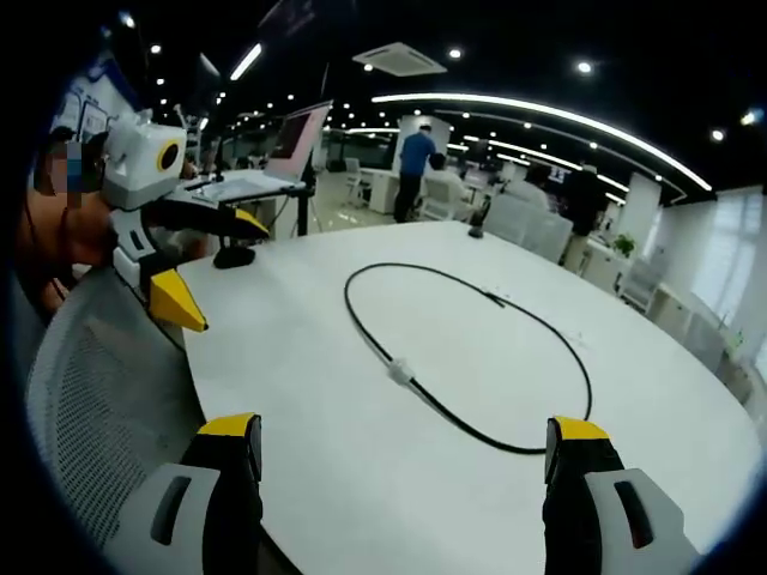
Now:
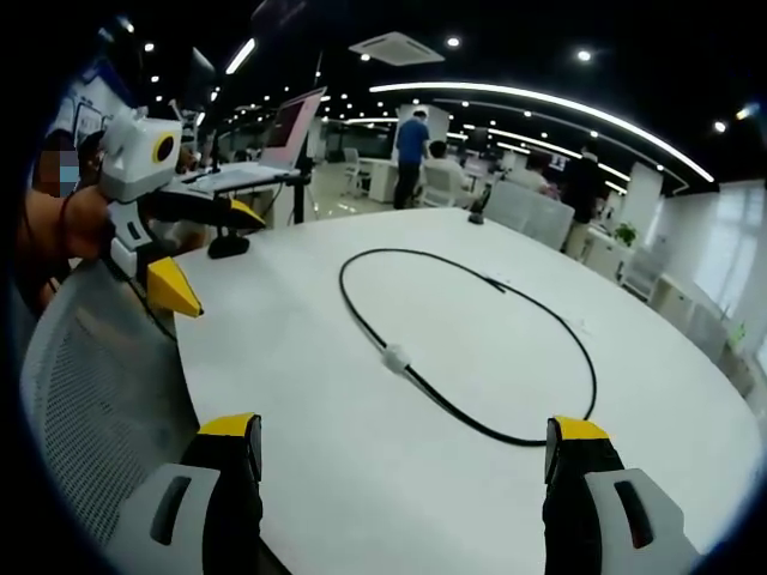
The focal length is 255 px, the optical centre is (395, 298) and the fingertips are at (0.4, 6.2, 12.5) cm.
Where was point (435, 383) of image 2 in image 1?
[438, 396]
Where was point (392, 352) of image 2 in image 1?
[397, 366]
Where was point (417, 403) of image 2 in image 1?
[420, 413]
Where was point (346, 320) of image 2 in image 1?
[352, 333]
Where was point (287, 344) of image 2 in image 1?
[294, 356]
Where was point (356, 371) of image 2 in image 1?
[363, 383]
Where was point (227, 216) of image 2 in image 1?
[231, 225]
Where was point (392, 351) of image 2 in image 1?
[397, 365]
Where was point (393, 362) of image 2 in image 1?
[398, 375]
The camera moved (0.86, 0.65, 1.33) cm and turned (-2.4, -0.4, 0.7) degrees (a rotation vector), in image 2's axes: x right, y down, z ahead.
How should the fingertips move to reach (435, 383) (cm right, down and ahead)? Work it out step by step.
Match in image 1: (438, 396)
Lens distortion: small
With the camera's turn undone = (438, 396) rotated by (2.4, 0.4, -0.7) degrees = (440, 384)
Disparity in x = 440 - 435 = 5 px, too small to triangulate
Depth by eye: about 27.8 cm
Right of the camera: about 4.6 cm
Down from the camera: about 9.8 cm
From the fingertips = (right, down, depth) - fingertips = (4.6, 9.8, 27.8) - (0.4, 6.2, 12.5) = (4.2, 3.6, 15.3) cm
If I closed now, would that point be between the fingertips? no
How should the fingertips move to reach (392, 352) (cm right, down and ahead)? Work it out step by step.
Match in image 1: (397, 366)
Lens distortion: small
With the camera's turn undone = (397, 366) rotated by (2.4, 0.4, -0.7) degrees = (400, 355)
Disparity in x = 400 - 392 = 8 px, too small to triangulate
Depth by eye: about 29.0 cm
Right of the camera: about -0.3 cm
Down from the camera: about 6.3 cm
From the fingertips = (right, down, depth) - fingertips = (-0.3, 6.3, 29.0) - (0.4, 6.2, 12.5) = (-0.7, 0.1, 16.5) cm
If I closed now, would that point be between the fingertips? no
